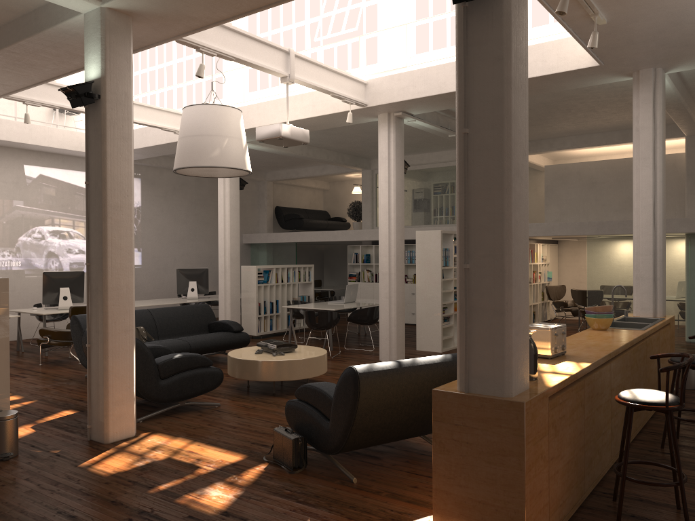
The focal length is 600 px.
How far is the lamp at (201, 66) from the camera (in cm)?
829.3
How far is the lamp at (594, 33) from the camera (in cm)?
715.3
